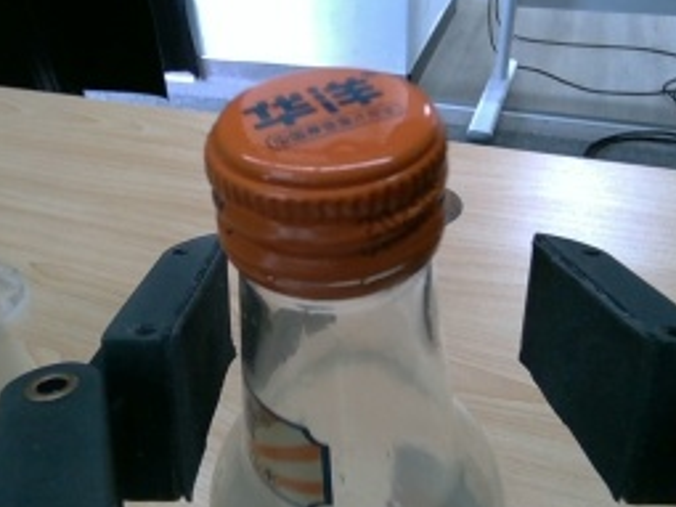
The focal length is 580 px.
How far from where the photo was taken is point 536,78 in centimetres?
188.2

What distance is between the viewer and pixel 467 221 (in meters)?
0.370

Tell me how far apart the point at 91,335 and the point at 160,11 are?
6.032 feet

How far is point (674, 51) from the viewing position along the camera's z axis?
1.951 m

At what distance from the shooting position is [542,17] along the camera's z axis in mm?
2250

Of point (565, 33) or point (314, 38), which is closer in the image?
point (314, 38)

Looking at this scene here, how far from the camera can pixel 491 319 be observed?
1.010 feet

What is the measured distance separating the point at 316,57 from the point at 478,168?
1601mm

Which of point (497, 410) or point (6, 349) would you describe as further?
point (497, 410)

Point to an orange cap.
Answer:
(324, 163)

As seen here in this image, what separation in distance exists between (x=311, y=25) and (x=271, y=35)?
0.156 meters

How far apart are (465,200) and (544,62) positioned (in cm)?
180.1

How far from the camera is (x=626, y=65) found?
189.7cm

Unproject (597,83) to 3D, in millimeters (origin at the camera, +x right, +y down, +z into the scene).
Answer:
(821, -537, 1820)

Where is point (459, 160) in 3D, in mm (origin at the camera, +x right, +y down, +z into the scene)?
(90, -69, 427)

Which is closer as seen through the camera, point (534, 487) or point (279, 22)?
point (534, 487)

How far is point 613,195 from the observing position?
1.258 feet

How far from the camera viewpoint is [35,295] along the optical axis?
1.124 ft
